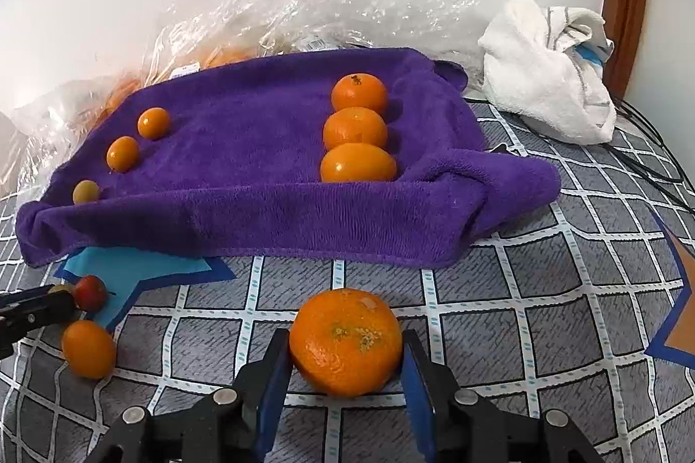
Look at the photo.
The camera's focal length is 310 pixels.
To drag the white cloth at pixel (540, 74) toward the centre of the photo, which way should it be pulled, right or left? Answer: Left
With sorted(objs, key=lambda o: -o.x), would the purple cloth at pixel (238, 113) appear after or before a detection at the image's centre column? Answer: After
